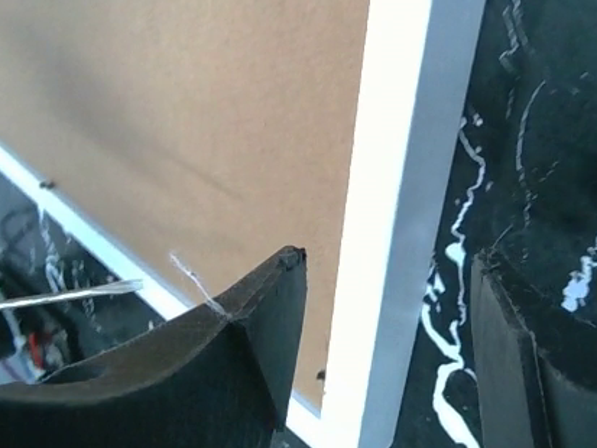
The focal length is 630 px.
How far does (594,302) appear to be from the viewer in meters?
0.162

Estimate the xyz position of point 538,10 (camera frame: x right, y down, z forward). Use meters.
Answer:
(0.059, -0.053, 0.144)

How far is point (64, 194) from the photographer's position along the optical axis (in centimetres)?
36.3

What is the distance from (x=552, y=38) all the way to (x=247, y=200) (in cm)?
12.6

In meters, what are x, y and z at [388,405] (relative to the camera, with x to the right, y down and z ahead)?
(0.034, 0.067, 0.233)

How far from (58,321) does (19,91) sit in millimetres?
221

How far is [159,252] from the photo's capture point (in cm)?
30.4

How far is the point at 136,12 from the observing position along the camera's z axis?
24.6 cm

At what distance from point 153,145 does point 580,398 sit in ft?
0.794

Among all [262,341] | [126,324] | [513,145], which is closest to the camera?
[262,341]

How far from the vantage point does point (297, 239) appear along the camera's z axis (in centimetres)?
22.1

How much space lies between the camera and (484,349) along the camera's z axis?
0.357ft

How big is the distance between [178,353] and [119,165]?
229mm

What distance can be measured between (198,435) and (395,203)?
106mm

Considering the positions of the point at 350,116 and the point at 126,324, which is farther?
the point at 126,324

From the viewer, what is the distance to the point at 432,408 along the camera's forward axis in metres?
0.230

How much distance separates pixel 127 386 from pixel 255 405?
0.121ft

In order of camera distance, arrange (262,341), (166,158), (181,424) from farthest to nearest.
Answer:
(166,158)
(262,341)
(181,424)

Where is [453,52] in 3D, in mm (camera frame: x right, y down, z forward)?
(40, -44, 156)

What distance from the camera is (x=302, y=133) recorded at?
198 millimetres

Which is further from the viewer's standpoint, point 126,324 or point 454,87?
point 126,324

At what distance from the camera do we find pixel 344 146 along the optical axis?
7.32 inches

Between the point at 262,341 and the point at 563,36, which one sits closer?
the point at 262,341
